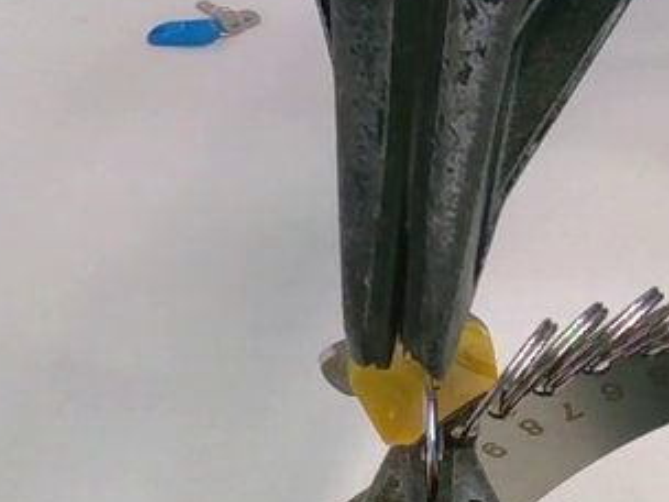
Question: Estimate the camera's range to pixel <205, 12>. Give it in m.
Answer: Maybe 0.592 m.

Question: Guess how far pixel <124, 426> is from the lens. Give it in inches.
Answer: Its depth is about 13.9 in.

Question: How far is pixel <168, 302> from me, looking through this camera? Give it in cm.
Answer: 39.9 cm.

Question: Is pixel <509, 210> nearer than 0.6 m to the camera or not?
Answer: yes

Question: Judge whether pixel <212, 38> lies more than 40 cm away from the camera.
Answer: yes

